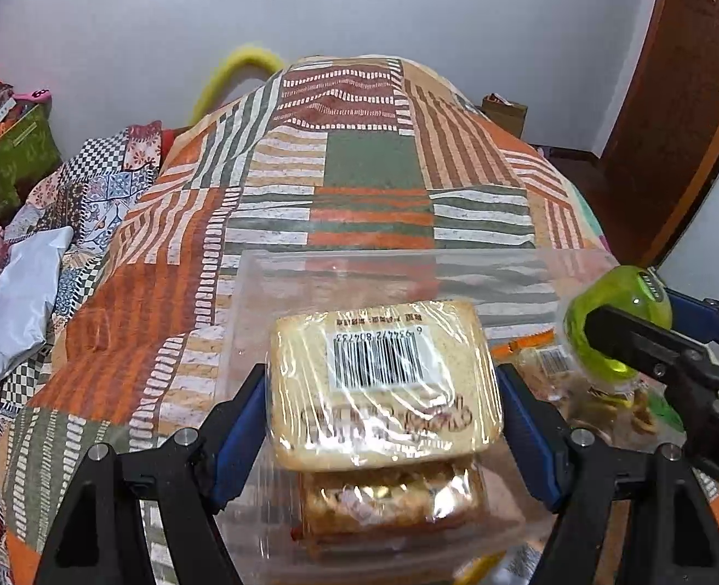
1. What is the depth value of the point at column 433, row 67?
~1.247 metres
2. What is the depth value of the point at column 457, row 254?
~0.298 metres
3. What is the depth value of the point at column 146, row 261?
~0.270 metres
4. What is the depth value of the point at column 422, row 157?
~0.380 metres
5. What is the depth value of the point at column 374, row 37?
~1.099 metres
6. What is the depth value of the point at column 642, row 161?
~1.361 metres
